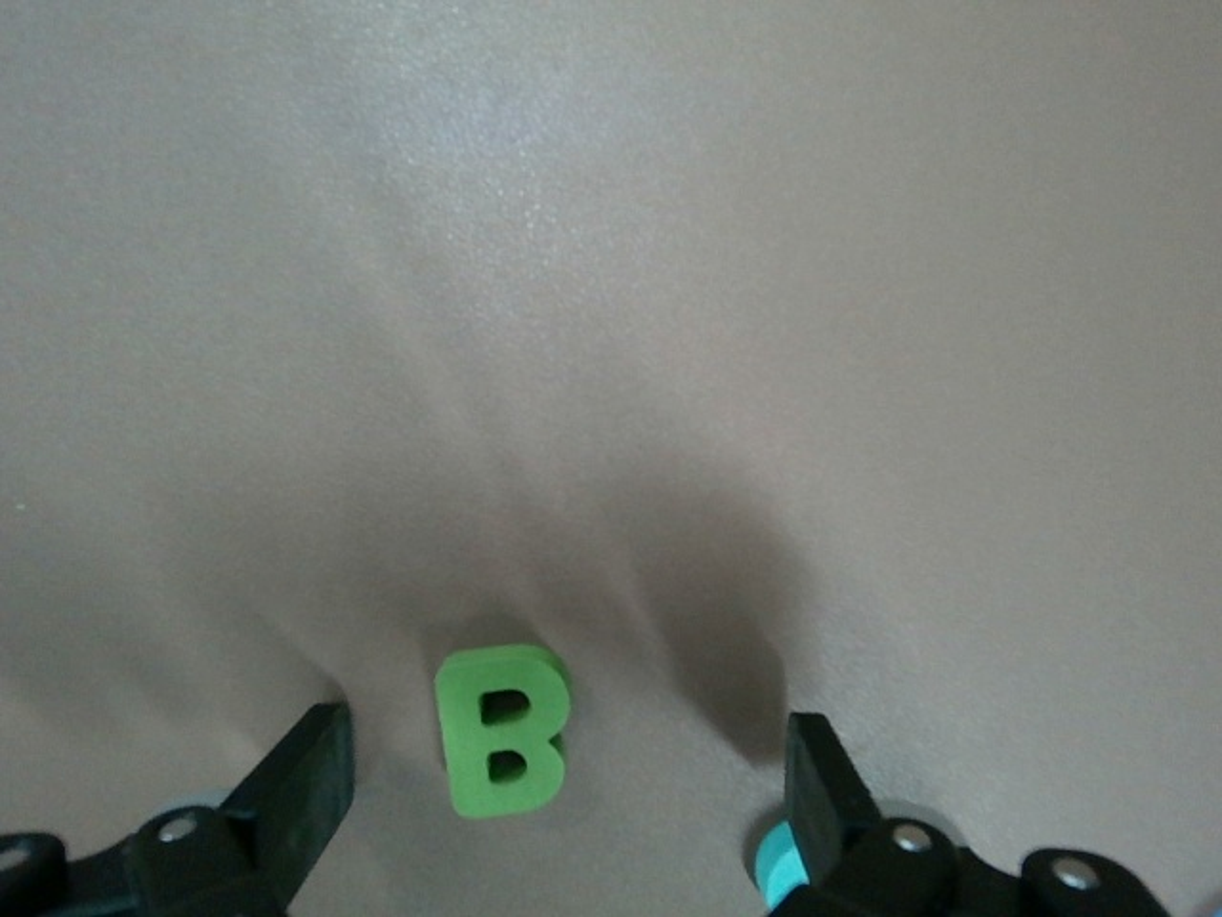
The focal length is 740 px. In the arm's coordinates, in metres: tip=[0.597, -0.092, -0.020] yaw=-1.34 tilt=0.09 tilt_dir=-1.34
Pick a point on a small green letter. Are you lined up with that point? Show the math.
Small green letter: pixel (503, 696)
Going straight down, the gripper lands at: (570, 746)
Gap right in the image ≈ -0.014 m
Gap up in the image ≈ 0.019 m
Image right, in the arm's axes = (cos(yaw), sin(yaw)) = (cos(-1.34), sin(-1.34)) = (0.229, -0.973)
Image up, in the arm's axes = (-sin(yaw), cos(yaw)) = (0.973, 0.229)
Move = gap right · image right + gap up · image up = -0.014 · (0.229, -0.973) + 0.019 · (0.973, 0.229) = (0.015, 0.018) m
New position = tip + move = (0.597, -0.092) + (0.015, 0.018) = (0.612, -0.074) m
Distance to move = √(0.015² + 0.018²) = 0.023 m
Lined up (within 0.02 m)? 0.023 ≥ 0.02, so no
